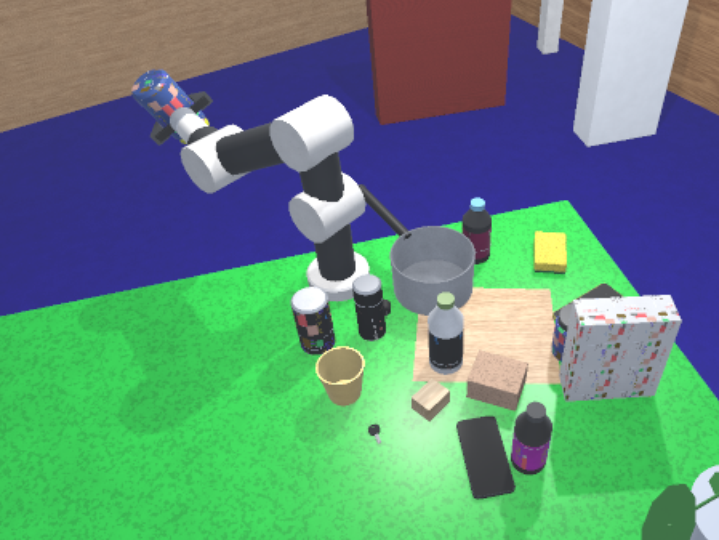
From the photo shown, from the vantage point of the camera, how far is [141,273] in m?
2.668

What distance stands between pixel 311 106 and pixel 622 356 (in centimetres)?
67.1

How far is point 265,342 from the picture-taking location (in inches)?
50.70

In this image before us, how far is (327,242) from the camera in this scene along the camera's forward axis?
127.1 centimetres

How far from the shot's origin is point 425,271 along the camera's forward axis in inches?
54.36

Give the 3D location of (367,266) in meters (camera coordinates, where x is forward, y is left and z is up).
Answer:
(1.366, -0.019, 0.007)

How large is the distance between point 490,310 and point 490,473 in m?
0.366

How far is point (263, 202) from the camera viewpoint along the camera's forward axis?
293.8 centimetres

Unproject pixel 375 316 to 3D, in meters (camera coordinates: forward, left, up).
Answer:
(1.211, -0.032, -0.086)

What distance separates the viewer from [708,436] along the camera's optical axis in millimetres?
1023

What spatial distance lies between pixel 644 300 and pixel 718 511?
33.6cm

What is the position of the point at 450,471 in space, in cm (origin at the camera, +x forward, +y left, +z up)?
(104.0, -14.8, -32.7)

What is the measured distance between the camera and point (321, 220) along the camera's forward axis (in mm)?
1195

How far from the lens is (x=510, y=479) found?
100.7 centimetres

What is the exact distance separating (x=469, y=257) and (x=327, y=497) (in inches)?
21.64

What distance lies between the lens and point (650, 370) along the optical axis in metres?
1.044

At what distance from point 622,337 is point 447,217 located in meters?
1.801
